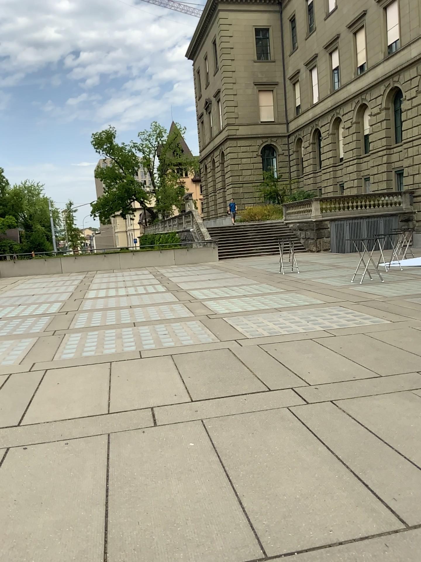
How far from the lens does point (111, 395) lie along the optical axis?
444cm

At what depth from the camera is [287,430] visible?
138 inches

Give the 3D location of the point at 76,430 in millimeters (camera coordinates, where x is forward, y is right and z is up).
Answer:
(3729, -1075, -1204)

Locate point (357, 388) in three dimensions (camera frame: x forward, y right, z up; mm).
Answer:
(4277, 1338, -1000)

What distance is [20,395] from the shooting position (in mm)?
4559

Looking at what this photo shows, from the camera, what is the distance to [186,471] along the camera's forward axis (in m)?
2.97

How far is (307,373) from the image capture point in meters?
4.77

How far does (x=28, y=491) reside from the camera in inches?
113

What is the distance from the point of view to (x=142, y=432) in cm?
361

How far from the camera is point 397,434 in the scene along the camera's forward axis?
3330 mm

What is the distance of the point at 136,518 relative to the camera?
2.53 metres

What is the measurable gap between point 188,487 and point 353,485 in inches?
38.0

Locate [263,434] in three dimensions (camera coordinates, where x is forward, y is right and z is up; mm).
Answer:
(3453, 383, -1148)

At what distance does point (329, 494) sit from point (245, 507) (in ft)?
1.59
